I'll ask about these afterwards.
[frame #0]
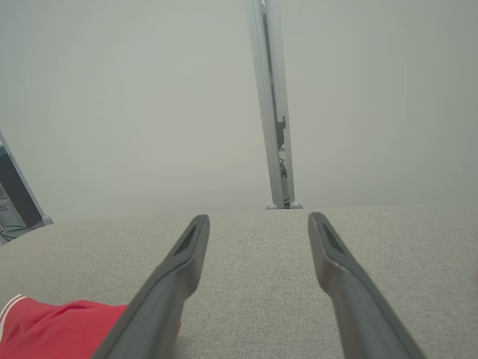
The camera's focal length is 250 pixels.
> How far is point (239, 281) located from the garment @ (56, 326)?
6.8 inches.
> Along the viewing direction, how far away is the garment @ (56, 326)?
8.2 inches.
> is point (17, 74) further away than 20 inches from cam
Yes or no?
Yes.
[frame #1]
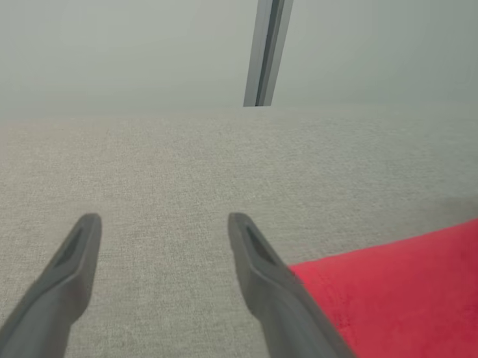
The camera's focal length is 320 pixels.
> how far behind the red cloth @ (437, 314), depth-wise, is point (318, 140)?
6.3 inches.
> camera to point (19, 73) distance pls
22.9 inches.
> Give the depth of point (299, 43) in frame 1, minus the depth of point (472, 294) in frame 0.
20.7 inches.
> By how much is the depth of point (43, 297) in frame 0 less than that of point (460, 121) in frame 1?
5.3 inches.
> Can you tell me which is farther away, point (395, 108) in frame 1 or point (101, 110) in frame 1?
Point (101, 110) in frame 1.
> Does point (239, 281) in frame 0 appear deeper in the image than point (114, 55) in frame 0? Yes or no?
No.
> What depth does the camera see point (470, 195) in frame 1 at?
11.8 inches.
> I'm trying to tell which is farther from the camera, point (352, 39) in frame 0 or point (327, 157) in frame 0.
Point (327, 157) in frame 0.
